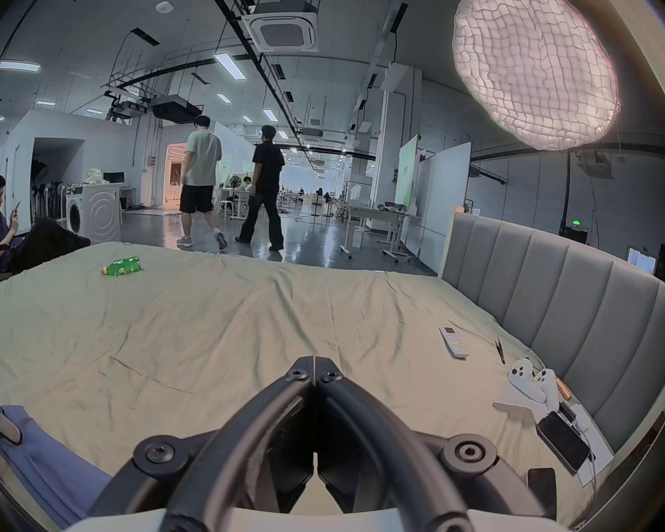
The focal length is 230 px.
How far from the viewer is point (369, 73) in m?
4.264

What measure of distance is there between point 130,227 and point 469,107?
390.56 inches

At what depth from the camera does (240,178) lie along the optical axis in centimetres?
588.9

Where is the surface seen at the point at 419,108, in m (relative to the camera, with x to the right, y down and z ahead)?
(2.480, -4.318, 4.951)

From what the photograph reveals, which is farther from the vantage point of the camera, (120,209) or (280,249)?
(280,249)

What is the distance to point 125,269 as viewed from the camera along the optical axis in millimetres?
605

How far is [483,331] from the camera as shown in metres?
0.607

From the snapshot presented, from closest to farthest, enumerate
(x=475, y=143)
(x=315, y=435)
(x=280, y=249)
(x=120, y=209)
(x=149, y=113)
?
(x=315, y=435) < (x=120, y=209) < (x=280, y=249) < (x=149, y=113) < (x=475, y=143)

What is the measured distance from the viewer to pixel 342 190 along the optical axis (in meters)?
6.927

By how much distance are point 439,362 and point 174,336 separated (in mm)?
609

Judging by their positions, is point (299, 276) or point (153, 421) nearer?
point (153, 421)

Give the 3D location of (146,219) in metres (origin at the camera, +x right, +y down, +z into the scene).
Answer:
(-4.476, -1.126, 4.127)

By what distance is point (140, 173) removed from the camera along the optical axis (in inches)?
190.71

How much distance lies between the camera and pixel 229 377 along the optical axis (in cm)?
34.1

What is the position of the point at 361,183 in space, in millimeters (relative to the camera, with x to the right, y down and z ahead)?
(949, -2600, 6765)

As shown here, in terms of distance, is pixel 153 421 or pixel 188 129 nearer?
pixel 153 421

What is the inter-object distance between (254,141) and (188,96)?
2761mm

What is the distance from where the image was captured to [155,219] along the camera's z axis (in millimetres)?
4252

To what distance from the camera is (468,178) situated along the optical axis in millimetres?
2226

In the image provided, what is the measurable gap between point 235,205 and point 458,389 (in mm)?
6218

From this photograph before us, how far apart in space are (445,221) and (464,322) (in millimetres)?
2479

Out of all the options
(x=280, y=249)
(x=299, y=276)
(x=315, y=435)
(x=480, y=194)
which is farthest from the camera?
(x=480, y=194)

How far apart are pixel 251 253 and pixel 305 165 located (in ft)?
15.747
